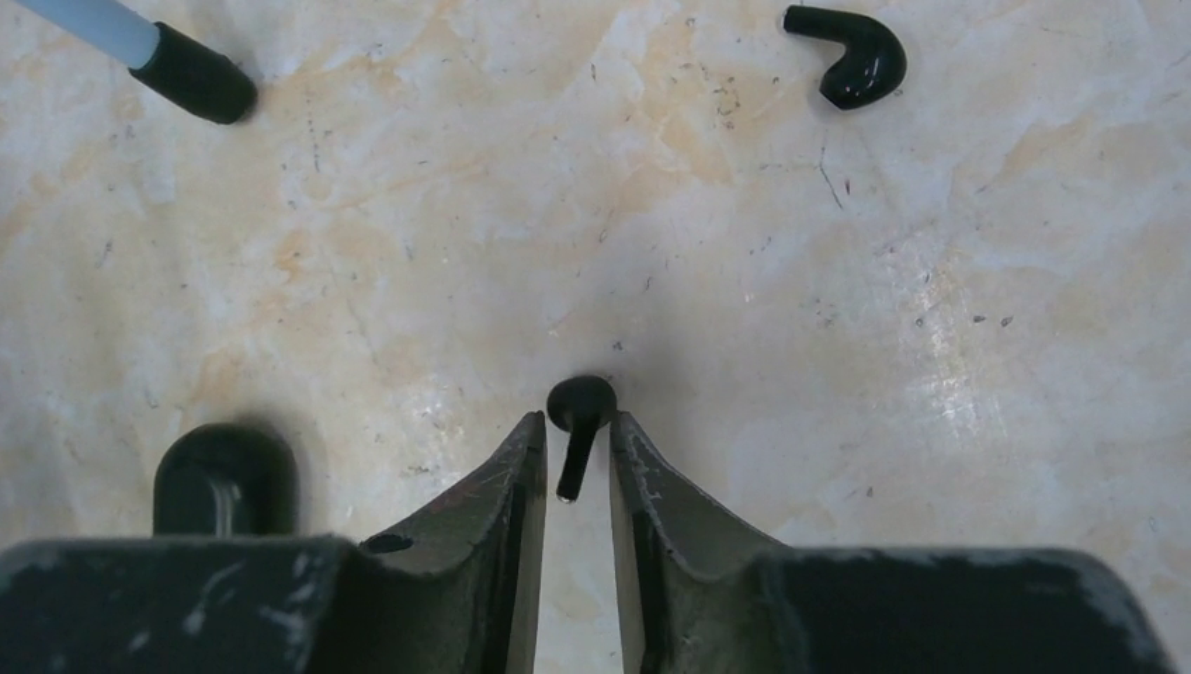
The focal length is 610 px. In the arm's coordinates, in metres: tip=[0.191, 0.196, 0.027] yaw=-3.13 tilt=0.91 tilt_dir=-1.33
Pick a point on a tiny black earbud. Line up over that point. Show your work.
Tiny black earbud: pixel (865, 73)
Spot straight below the gripper: (579, 424)
Gap right in the image ≈ 0.066 m
Gap up in the image ≈ 0.081 m
Image right, in the arm's axes = (cos(yaw), sin(yaw)) = (cos(-3.13), sin(-3.13)) = (-1.000, -0.012)
Image up, in the arm's axes = (-sin(yaw), cos(yaw)) = (0.012, -1.000)
Move = gap right × image right + gap up × image up = 0.066 × (-1.000, -0.012) + 0.081 × (0.012, -1.000) = (-0.065, -0.082) m
Target = tip + move = (0.191, 0.196) + (-0.065, -0.082) = (0.126, 0.114) m
Length of the move = √((-0.065)² + (-0.082)²) = 0.105 m
Lined up before the move (within 0.02 m)? 0.105 ≥ 0.02, so no
